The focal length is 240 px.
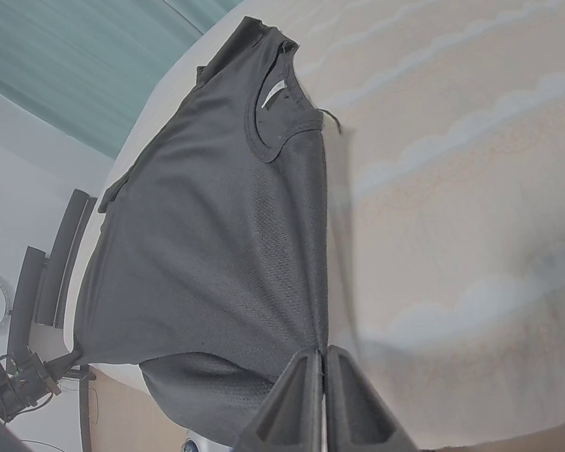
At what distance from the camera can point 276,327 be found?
4.64 inches

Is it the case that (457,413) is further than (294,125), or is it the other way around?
(294,125)

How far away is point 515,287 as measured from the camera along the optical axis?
0.201ft

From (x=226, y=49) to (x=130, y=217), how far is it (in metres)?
0.298

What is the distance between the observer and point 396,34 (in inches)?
5.76

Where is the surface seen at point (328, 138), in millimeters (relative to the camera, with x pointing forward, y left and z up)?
(146, -28, 55)

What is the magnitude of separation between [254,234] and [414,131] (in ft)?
0.355

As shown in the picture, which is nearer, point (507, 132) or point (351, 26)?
point (507, 132)

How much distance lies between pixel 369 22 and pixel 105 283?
49.6 centimetres

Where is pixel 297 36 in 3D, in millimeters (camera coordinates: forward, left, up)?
(251, -12, 233)

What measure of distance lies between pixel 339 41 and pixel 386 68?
3.29 inches

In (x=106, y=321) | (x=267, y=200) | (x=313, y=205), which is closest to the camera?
(x=313, y=205)

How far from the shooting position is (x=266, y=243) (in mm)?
139

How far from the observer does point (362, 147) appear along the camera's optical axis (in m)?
0.129

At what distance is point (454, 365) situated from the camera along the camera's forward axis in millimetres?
69

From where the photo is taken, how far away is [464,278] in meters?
0.075

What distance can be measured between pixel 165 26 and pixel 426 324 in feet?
6.404

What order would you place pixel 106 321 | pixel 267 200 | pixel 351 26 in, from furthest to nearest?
pixel 106 321, pixel 351 26, pixel 267 200

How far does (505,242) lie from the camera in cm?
6.8

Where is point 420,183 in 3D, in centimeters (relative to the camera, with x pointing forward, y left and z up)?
(9.9, -6.3, 2.0)

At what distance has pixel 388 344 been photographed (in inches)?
3.40

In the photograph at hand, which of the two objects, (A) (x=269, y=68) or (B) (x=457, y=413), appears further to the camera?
(A) (x=269, y=68)

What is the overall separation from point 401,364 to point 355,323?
2.6cm
